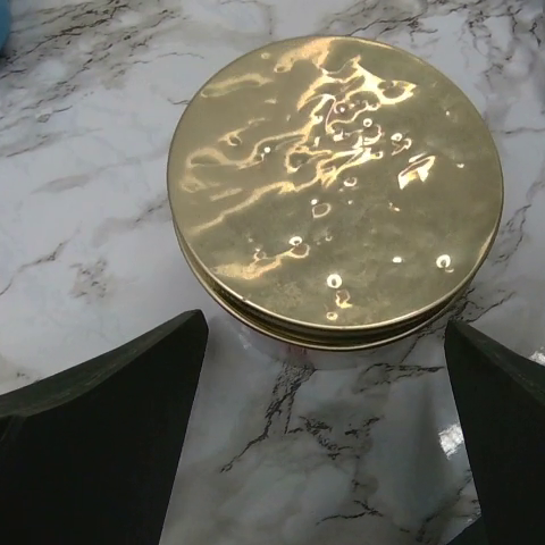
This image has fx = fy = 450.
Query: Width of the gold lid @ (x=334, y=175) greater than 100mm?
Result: no
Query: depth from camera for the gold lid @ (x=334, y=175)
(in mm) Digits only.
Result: 106
